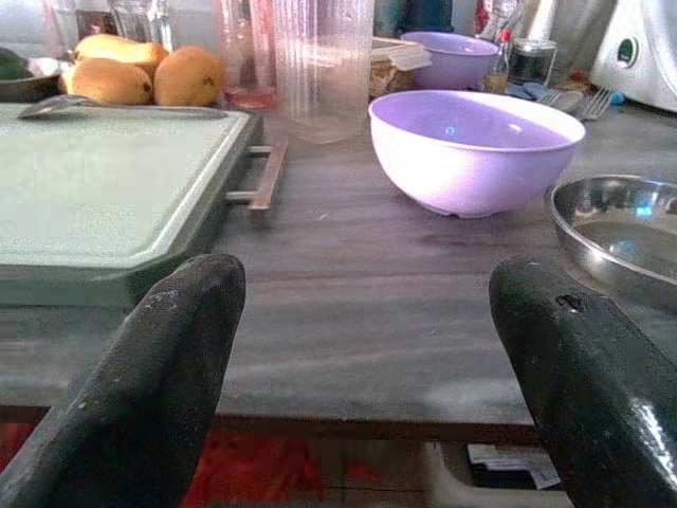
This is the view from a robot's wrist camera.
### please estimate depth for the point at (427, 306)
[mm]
210 mm

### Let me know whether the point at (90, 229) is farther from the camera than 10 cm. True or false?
true

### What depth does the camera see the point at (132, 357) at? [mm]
60 mm

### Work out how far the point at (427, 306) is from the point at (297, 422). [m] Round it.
0.08 m

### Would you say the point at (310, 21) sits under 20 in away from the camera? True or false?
true

